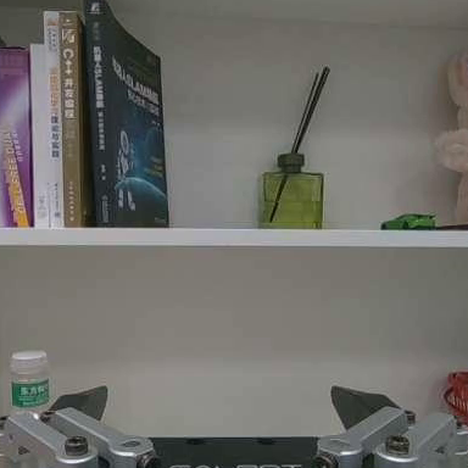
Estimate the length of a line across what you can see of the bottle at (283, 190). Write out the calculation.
Real size: about 9.5 cm
Opposite edges: (260, 190), (323, 190)
Size in the image = 323 - 260 = 63 px
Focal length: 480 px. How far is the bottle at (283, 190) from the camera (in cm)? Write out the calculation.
Depth = focal length * real size / size in the image = 480 * 9.5 / 63 = 72.4 cm
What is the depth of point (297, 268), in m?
0.767
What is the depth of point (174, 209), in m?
0.737
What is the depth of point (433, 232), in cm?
52.8
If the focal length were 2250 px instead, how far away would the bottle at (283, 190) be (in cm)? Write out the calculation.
Depth = focal length * real size / size in the image = 2250 * 9.5 / 63 = 339.3 cm
